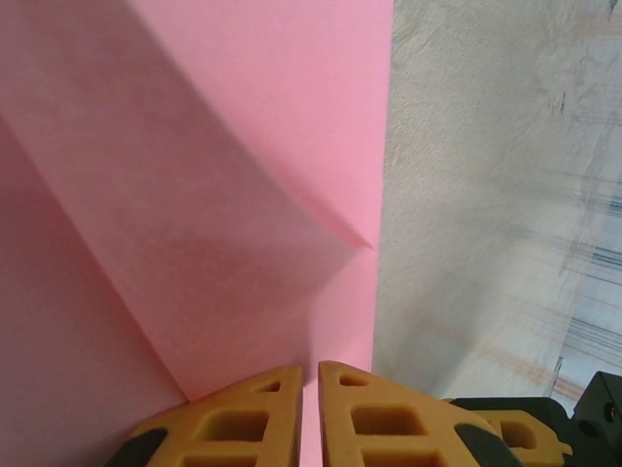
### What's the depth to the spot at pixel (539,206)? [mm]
228 mm

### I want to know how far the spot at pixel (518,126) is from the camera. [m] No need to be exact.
0.16 m

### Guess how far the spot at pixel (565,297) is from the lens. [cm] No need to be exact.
44 cm

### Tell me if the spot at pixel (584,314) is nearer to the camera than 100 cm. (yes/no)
Yes

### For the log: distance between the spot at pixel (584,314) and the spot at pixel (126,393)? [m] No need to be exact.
0.69 m

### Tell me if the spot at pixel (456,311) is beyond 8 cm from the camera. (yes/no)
Yes

